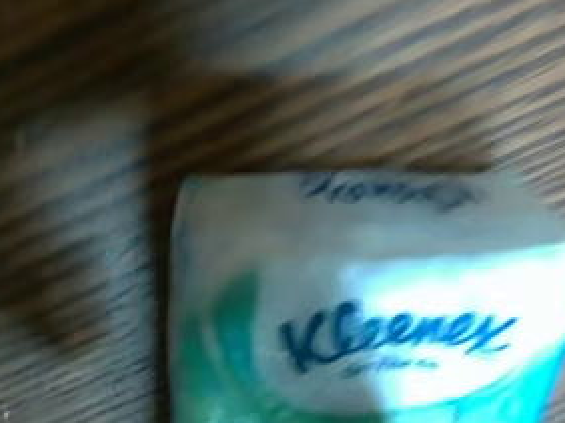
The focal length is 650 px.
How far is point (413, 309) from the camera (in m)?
0.079
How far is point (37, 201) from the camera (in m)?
0.090
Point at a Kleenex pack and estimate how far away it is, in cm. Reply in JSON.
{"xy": [383, 287], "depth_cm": 7.7}
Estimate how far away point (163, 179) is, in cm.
9.2
